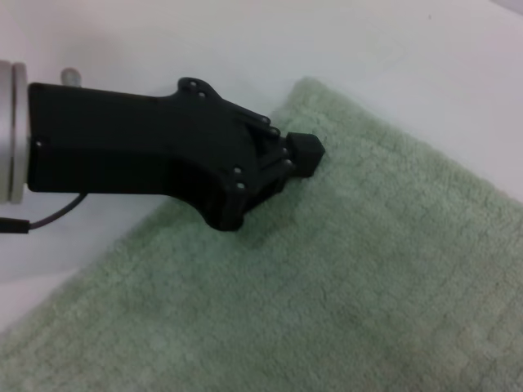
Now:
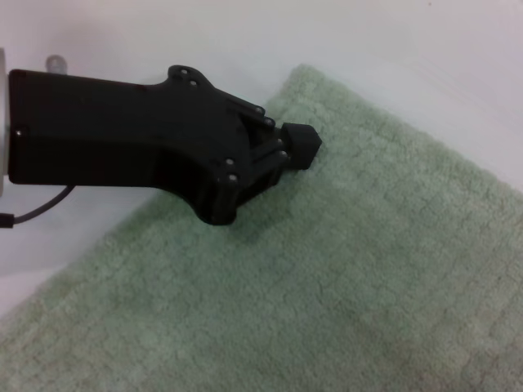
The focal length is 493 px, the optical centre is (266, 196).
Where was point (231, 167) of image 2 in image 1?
[239, 175]
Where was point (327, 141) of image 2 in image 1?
[330, 151]
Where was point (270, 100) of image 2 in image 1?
[274, 111]
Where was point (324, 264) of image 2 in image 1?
[328, 270]
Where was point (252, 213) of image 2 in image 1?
[257, 221]
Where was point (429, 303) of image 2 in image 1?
[429, 308]
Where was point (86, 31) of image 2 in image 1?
[95, 44]
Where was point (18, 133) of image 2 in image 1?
[38, 144]
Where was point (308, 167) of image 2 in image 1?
[312, 175]
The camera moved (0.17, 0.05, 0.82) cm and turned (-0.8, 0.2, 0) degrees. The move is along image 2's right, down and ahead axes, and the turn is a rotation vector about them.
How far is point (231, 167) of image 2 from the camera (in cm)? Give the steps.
Match in image 1: (239, 175)
Lens distortion: small
Without the rotation = (239, 175) rotated by (0.8, -0.2, 0) degrees = (237, 168)
Disparity in x = 237 − 231 = 6 px, too small to triangulate
Depth ≈ 20.5 cm
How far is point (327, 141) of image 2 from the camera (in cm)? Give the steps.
Match in image 1: (330, 151)
Lens distortion: small
Without the rotation = (330, 151) rotated by (0.8, -0.2, 0) degrees = (328, 144)
Disparity in y = 144 − 141 = 3 px, too small to triangulate
Depth ≈ 26.6 cm
